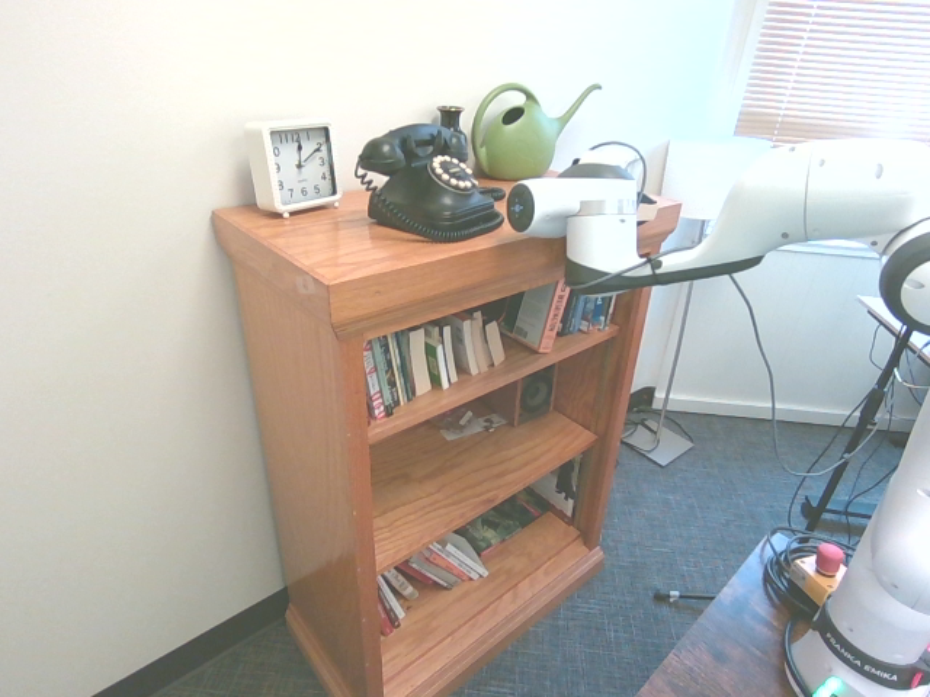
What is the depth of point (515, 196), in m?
0.83
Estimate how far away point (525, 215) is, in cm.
82.1
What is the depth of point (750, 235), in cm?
67.6
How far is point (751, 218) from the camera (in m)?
0.67
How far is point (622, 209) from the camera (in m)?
0.78
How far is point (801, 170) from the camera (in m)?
0.63
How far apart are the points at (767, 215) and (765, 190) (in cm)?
2.8
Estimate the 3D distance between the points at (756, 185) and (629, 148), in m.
0.30
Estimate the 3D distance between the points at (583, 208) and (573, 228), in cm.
3.3
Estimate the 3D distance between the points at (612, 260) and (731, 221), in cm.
15.7
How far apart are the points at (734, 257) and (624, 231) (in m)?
0.15
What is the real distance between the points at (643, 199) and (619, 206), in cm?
28.0
